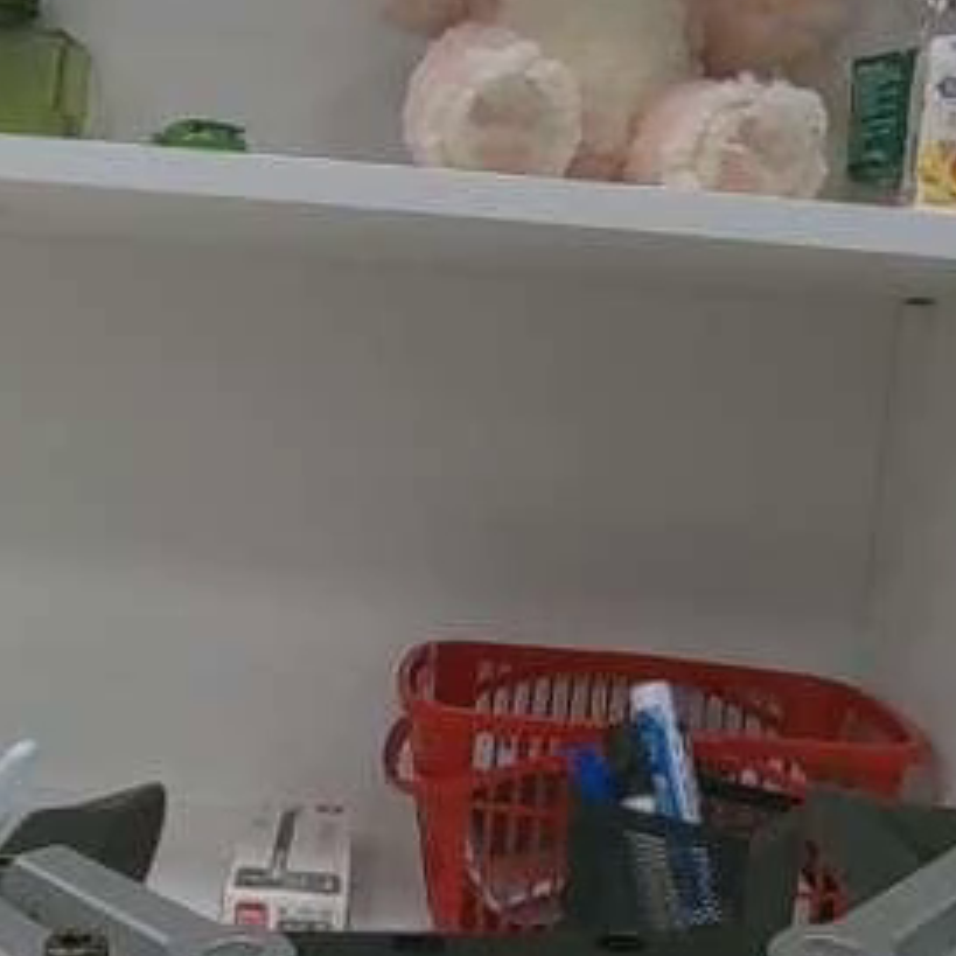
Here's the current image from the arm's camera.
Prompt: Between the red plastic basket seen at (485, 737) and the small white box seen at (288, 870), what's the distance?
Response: 0.12 m

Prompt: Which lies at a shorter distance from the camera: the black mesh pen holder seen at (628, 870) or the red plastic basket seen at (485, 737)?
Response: the black mesh pen holder

